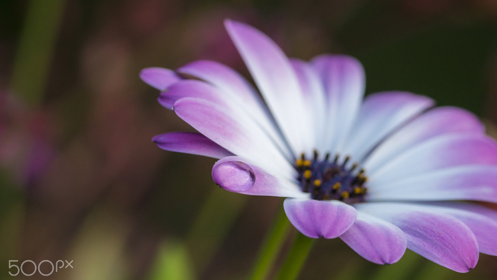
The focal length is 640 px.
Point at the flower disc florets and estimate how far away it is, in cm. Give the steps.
Position in the image: (331, 179)
Edge pixels: (294, 166), (366, 190)
Apparent span = √((366 - 294)² + (190 - 166)²) = 76 px
True span ≈ 1.2 cm
Depth = focal length · true span / apparent span = 640 · 1.2 / 76 = 10.1 cm
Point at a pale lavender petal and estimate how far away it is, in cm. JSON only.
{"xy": [459, 186], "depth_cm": 9.4}
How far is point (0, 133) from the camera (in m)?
0.14
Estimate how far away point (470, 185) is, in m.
0.09
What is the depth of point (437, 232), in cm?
8.0
